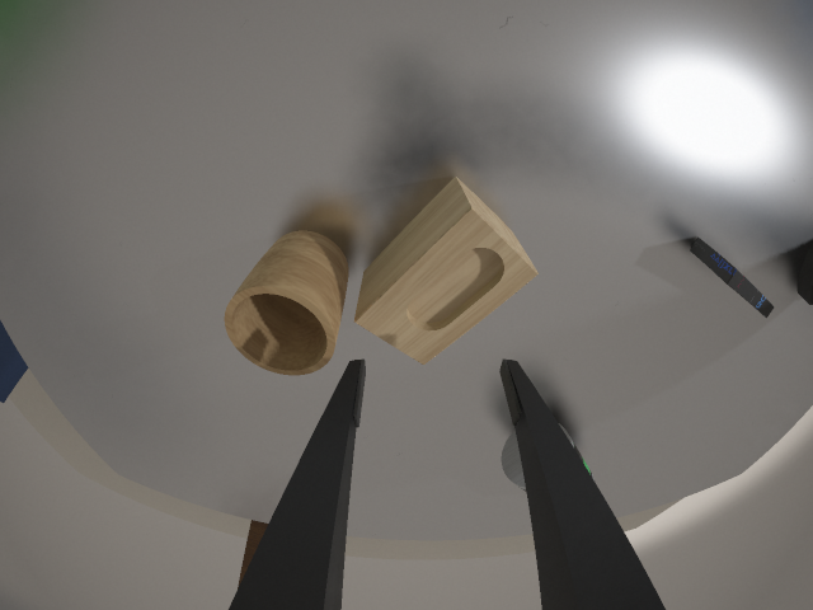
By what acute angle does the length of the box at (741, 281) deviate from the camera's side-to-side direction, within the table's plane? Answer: 18 degrees
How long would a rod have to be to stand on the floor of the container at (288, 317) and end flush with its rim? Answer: 5 cm
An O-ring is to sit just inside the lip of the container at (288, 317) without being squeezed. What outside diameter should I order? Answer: 4 cm
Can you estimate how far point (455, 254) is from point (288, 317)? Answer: 10 cm
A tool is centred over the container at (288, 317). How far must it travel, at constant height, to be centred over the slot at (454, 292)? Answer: 7 cm
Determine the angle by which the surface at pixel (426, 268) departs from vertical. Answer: 90 degrees
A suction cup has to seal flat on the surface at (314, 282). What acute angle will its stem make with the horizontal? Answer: 1 degree
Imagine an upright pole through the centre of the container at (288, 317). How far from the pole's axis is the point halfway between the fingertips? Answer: 6 cm
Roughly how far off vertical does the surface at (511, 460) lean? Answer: 0 degrees
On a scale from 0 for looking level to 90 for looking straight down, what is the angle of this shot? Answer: 53 degrees
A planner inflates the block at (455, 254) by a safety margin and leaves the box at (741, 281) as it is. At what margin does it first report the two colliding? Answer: 13 cm
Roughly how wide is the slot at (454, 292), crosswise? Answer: 2 cm
